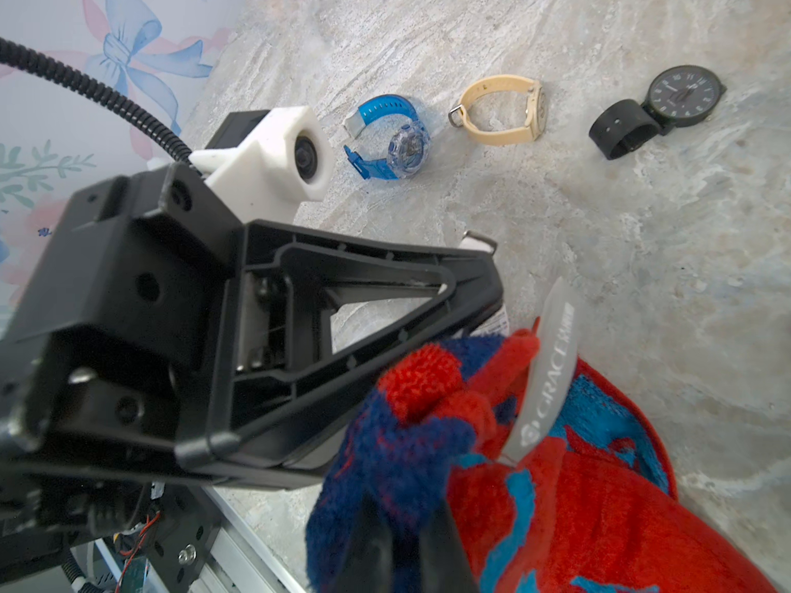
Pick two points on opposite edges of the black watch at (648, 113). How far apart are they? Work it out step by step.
Actual size ≈ 8.6 cm
Opposite edges: (593, 141), (718, 78)
Size in pixels = √((718 - 593)² + (141 - 78)²) = 140 px
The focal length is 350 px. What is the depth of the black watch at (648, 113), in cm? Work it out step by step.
Distance from the camera = focal length × actual size / size in pixels = 350 × 8.6 / 140 = 21.5 cm
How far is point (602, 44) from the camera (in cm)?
26.7
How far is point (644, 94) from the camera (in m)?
0.24
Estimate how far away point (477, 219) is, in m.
0.27
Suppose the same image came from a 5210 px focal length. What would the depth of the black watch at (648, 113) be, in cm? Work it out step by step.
Distance from the camera = focal length × actual size / size in pixels = 5210 × 8.6 / 140 = 320.0 cm
